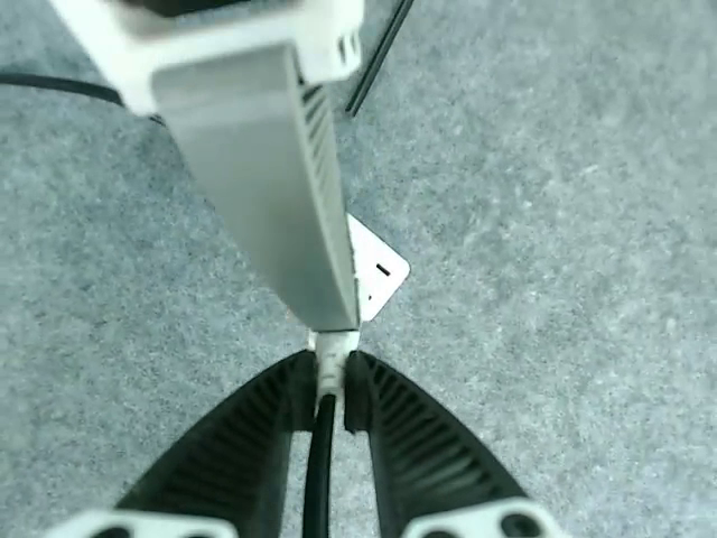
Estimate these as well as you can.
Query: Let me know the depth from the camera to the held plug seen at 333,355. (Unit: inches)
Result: 5.1
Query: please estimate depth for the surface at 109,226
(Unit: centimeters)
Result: 19.9
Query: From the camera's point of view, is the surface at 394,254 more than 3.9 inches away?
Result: yes
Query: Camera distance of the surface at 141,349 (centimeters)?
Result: 20.1
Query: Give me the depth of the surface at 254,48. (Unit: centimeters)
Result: 6.5
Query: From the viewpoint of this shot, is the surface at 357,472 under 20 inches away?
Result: yes
